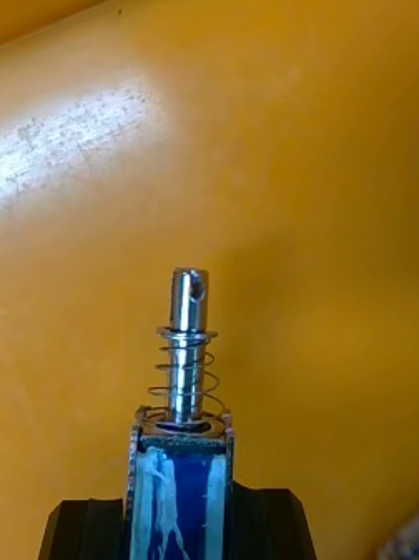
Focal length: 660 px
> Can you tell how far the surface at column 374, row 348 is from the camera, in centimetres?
Around 13 cm.
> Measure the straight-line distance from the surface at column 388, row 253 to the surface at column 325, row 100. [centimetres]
Just about 3 cm.
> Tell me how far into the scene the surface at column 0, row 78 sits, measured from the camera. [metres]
Looks like 0.12 m.
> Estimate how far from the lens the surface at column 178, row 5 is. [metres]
The surface at column 178, row 5 sits about 0.12 m away.
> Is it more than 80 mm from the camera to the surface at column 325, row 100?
Yes
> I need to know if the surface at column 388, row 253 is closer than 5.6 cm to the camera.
No
